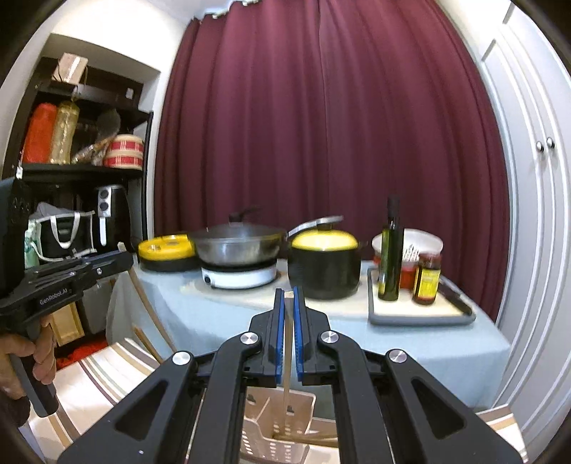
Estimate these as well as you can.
The oil bottle seen at [390, 250] is how far from the camera in inches?
Looks like 19.3 in.
closer to camera: the grey-blue covered table seen at [410, 338] or the spot at [370, 169]?
the grey-blue covered table seen at [410, 338]
I need to know: is the spot at [366, 96] nearer the camera than the spot at [375, 247] is? (yes/no)
No
What's the length of the vector from the grey-blue covered table seen at [410, 338] to the oil bottle seen at [390, 250] in inches?
That's roughly 8.5 in.
Distance, the spot at [375, 247] to the spot at [213, 310] in inches?
My estimate is 20.1 in.
